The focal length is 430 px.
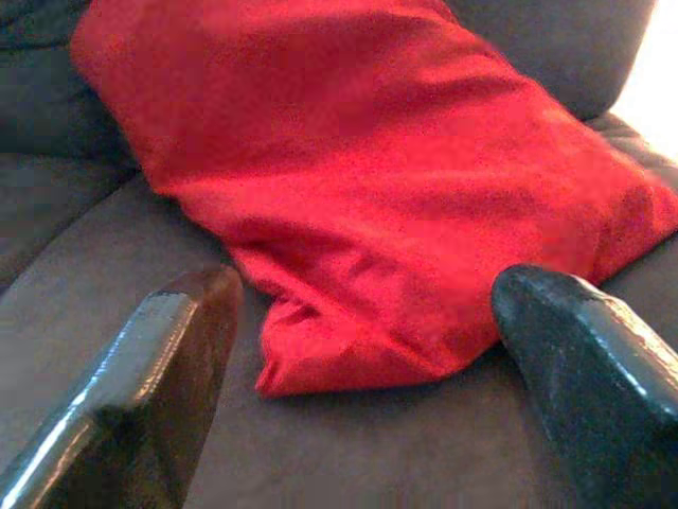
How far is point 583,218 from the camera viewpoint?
0.331 m

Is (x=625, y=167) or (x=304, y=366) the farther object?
(x=625, y=167)

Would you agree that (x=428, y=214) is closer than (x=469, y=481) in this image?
No

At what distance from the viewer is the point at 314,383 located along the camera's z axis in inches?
11.35

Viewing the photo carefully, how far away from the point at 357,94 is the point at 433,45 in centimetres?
8.6

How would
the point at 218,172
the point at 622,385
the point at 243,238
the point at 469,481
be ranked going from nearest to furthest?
the point at 622,385
the point at 469,481
the point at 243,238
the point at 218,172

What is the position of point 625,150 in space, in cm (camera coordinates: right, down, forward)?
(32.9, -12.5, 49.5)

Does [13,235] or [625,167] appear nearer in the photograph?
[625,167]

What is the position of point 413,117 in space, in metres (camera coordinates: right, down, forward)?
(0.065, -0.130, 0.398)

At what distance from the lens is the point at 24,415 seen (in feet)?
0.907

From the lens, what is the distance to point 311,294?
320 millimetres

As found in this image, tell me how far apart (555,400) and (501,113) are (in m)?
0.360

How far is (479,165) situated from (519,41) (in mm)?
256

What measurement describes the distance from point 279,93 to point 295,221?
0.142m

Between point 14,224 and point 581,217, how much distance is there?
0.519 m

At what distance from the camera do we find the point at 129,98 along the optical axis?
17.74 inches

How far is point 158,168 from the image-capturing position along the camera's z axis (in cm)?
44.7

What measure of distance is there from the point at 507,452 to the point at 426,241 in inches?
6.14

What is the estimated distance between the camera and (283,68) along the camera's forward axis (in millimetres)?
402

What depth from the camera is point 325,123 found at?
409mm

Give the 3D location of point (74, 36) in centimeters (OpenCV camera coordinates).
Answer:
(-31.5, -25.8, 49.5)

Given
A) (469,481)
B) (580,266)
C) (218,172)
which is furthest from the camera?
(218,172)

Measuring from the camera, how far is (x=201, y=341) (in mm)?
75
